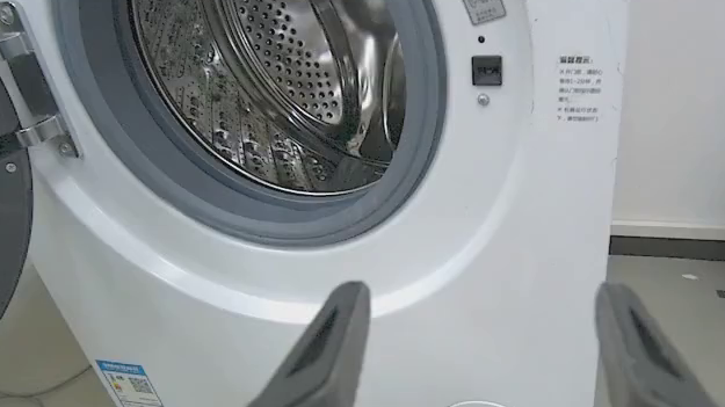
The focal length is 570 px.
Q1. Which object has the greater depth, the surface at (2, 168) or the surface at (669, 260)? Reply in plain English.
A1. The surface at (669, 260), by depth.

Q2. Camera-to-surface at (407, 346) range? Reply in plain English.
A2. 56.1 centimeters or so.

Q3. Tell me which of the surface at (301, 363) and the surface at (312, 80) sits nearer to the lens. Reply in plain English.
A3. The surface at (301, 363), I think.

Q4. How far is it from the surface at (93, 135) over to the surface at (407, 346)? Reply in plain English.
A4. Estimated: 35.6 centimeters.

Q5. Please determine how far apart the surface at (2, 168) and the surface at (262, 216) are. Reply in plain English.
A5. Close to 22.0 centimeters.

